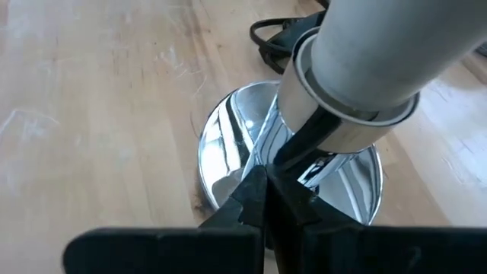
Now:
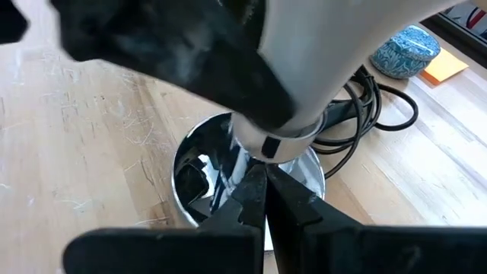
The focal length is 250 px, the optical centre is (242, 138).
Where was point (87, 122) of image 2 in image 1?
[137, 66]
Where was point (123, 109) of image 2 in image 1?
[175, 57]
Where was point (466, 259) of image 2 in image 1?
on the gripper
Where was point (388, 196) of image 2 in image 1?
[470, 198]
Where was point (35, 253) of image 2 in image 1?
[79, 193]
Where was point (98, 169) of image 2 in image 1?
[145, 117]
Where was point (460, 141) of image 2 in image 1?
out of view
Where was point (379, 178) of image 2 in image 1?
[460, 175]
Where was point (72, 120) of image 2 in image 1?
[122, 62]
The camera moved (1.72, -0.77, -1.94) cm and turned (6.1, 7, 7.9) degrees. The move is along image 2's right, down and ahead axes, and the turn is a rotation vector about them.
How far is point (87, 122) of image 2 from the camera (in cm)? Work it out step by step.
In image 1: (137, 66)
Lens distortion: small
With the camera's turn undone = (137, 66) rotated by (-6.1, -7, -7.9) degrees = (94, 108)
Disparity in y = 108 - 122 = -14 px
Pixels from centre = 108 - 138 = -30 px
Depth = (focal length * move down - pixels from centre * move ahead) / disparity = (250 * (-0.77) - (-30) * (-1.94)) / (-14) = (-192.5 - 58.2) / (-14) = -250.7 / (-14) = 17.9 cm
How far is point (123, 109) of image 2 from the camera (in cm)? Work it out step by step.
In image 1: (175, 57)
Lens distortion: small
With the camera's turn undone = (175, 57) rotated by (-6.1, -7, -7.9) degrees = (134, 95)
Disparity in y = 95 - 109 = -14 px
Pixels from centre = 95 - 138 = -43 px
Depth = (focal length * move down - pixels from centre * move ahead) / disparity = (250 * (-0.77) - (-43) * (-1.94)) / (-14) = (-192.5 - 83.42) / (-14) = -275.92 / (-14) = 19.7 cm
